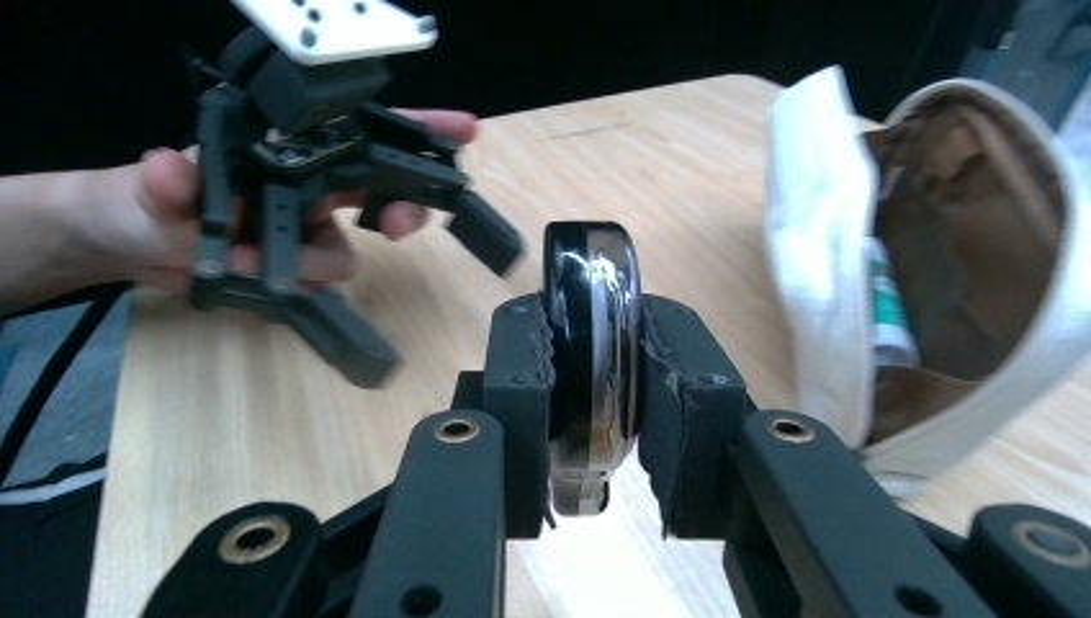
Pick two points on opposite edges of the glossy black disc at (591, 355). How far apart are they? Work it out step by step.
Real size ≈ 5.5 cm
Opposite edges: (591, 222), (591, 513)
Size in pixels = 513 − 222 = 291 px
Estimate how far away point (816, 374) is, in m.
0.197
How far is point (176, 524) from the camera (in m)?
0.210
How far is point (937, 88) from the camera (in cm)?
27.8
